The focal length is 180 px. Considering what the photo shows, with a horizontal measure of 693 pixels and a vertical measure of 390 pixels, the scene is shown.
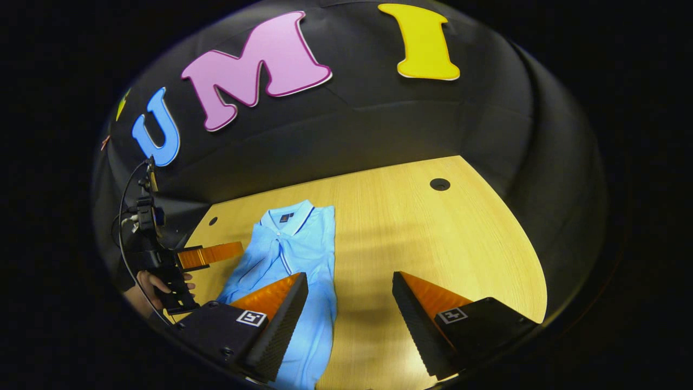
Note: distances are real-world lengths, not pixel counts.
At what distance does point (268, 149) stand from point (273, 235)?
27.2 cm

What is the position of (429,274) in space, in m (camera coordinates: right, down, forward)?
(0.136, 0.142, 0.242)

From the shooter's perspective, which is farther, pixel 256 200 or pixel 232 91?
pixel 256 200

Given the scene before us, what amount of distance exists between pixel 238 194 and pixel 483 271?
810 mm

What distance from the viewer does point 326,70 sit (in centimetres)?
27.1

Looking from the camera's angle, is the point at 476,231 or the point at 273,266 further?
the point at 273,266

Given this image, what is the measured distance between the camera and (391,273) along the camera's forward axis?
266mm

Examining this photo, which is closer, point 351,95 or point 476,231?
point 476,231

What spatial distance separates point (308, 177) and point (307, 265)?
1.128 ft

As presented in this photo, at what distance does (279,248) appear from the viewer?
1.193 ft

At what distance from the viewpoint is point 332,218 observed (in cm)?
40.4

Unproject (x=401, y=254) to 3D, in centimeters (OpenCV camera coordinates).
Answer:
(9.8, 11.3, 29.1)

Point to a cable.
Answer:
(120,218)

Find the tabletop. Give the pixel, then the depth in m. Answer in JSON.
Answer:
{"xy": [439, 184], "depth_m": 0.408}

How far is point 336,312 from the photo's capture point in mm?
229

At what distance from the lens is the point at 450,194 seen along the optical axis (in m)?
0.369

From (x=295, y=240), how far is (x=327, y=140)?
0.301 m

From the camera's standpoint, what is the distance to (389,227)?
0.350 meters

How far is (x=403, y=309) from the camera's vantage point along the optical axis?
96 millimetres
